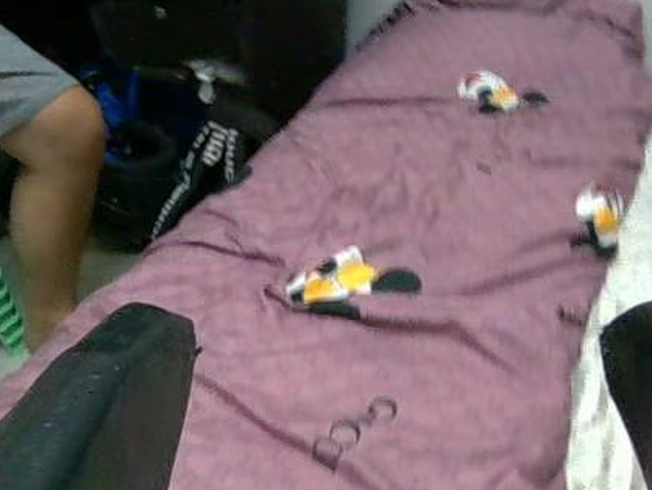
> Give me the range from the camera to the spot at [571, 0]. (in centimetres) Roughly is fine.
Approximately 107 centimetres.
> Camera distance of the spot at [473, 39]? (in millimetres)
The depth is 1031 millimetres.
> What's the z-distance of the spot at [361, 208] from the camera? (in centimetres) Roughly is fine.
Approximately 74 centimetres.
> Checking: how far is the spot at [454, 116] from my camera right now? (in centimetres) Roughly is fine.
I'd estimate 91 centimetres.
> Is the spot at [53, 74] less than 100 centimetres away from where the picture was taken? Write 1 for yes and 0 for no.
1
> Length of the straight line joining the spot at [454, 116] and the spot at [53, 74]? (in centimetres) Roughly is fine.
Roughly 54 centimetres in a straight line.
